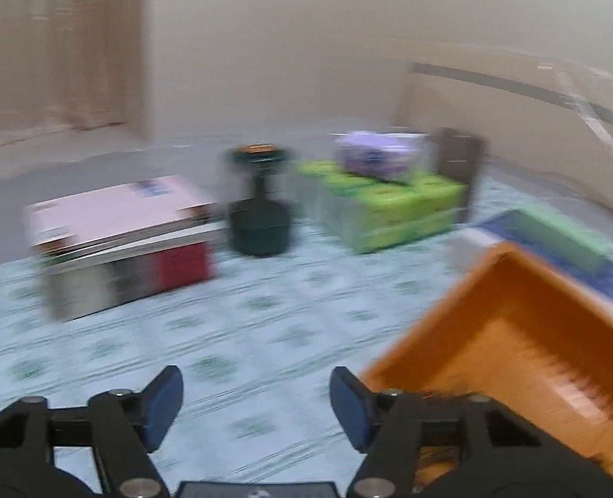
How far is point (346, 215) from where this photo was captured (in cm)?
63.3

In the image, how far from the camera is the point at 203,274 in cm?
52.3

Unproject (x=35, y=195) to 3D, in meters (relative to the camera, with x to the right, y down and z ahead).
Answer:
(-0.633, -0.138, 0.782)

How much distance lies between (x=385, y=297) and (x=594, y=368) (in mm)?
289

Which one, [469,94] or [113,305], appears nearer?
[113,305]

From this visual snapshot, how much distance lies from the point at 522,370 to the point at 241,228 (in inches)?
16.49

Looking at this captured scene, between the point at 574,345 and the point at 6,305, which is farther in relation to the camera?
the point at 6,305

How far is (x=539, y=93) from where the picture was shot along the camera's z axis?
126.6 centimetres

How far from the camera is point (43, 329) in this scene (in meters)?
0.396

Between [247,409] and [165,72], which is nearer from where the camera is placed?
[247,409]

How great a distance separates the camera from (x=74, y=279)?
1.351ft

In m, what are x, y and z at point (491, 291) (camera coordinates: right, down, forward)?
(0.182, 0.038, 0.360)

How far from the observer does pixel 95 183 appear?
34.64 inches

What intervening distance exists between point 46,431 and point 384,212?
0.580m

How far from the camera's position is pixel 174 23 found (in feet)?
3.618

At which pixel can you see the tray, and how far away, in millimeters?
(510, 323), 356 millimeters

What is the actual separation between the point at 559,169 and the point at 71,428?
1.593m

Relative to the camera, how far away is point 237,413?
0.332m
